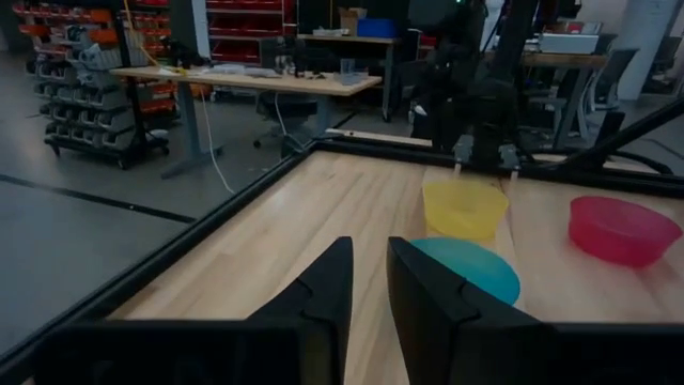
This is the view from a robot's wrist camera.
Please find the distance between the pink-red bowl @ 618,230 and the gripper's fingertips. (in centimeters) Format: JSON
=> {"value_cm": 44.4}
